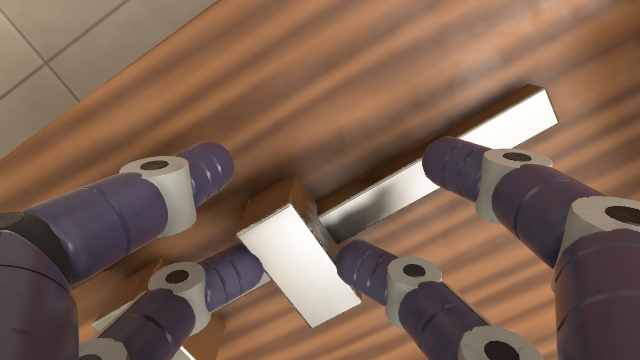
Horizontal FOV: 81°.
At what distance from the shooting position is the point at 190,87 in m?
0.215

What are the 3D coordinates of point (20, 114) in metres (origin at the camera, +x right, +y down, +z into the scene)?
(-0.739, -0.162, 0.933)

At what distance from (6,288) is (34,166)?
0.621 ft

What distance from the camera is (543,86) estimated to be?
8.56 inches

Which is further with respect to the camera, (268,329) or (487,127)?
(268,329)

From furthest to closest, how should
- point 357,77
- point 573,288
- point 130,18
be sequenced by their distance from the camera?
point 130,18
point 357,77
point 573,288

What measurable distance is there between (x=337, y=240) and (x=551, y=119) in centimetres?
13.7

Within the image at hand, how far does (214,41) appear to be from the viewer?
0.676ft

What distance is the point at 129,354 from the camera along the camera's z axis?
140mm

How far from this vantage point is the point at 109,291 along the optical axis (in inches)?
10.39

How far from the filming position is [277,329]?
279 mm

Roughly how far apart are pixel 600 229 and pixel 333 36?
0.509 ft

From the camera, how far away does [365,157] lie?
23.1 cm

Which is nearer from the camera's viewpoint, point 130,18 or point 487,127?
point 487,127

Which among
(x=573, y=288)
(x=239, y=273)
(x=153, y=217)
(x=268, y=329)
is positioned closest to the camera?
(x=573, y=288)

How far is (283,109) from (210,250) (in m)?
0.108

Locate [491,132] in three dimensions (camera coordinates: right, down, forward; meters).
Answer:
(0.094, -0.026, 0.208)

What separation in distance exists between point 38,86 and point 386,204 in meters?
1.021

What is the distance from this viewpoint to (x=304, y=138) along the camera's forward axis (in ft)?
0.743

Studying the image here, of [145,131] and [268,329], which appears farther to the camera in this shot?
[268,329]

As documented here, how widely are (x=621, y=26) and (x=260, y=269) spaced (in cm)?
23.7

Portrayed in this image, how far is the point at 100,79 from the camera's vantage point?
906 mm

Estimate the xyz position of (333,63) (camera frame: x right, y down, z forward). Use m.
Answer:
(0.008, -0.065, 0.211)
